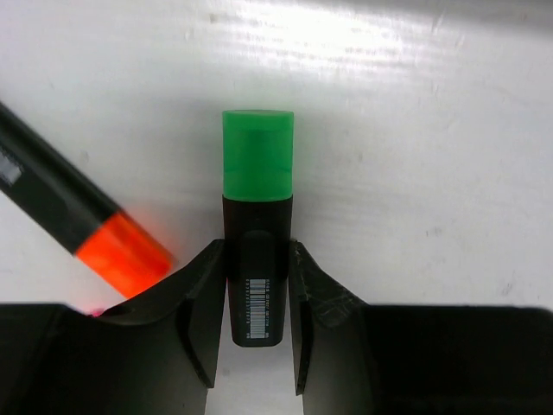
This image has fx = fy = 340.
Question: Is the orange-capped marker located at <78, 217> left or right of the robot hand?
Answer: Left

Question: How far away is the green-capped marker located at <257, 156> from the hand's fingertips?
Answer: Approximately 4.7 cm

